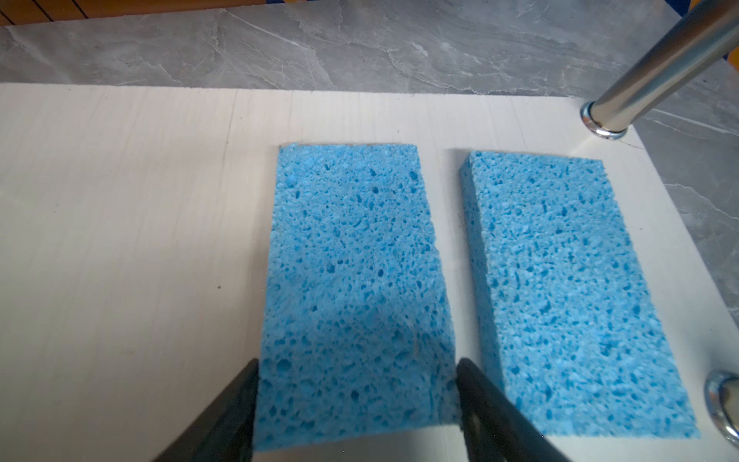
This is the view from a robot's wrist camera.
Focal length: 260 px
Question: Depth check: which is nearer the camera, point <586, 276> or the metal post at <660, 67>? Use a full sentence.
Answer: Measured from the camera, the closer of point <586, 276> and the metal post at <660, 67> is point <586, 276>.

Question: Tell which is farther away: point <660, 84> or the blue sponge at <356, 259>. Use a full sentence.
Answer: Comparing the blue sponge at <356, 259> and point <660, 84>, the more distant object is point <660, 84>.

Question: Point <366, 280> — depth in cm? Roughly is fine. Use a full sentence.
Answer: The image puts point <366, 280> at a depth of 11 cm.

